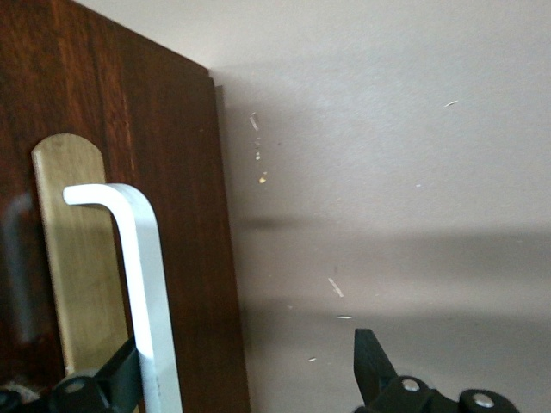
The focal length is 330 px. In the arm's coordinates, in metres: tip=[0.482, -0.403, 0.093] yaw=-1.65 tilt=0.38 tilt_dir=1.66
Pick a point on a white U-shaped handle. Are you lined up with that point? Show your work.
White U-shaped handle: at (129, 206)
Going straight down, the gripper lands at: (313, 270)
Offset right in the image ≈ -0.031 m
Offset up in the image ≈ 0.070 m
Image right, in the arm's axes = (cos(yaw), sin(yaw)) = (cos(-1.65), sin(-1.65)) = (-0.079, -0.997)
Image up, in the arm's axes = (-sin(yaw), cos(yaw)) = (0.997, -0.079)
Move = offset right × image right + offset up × image up = -0.031 × (-0.079, -0.997) + 0.070 × (0.997, -0.079) = (0.072, 0.025) m
New position = tip + move = (0.482, -0.403) + (0.072, 0.025) = (0.554, -0.378) m
Distance to move = √(0.072² + 0.025²) = 0.076 m
Lined up (within 0.02 m)? 0.076 ≥ 0.02, so no
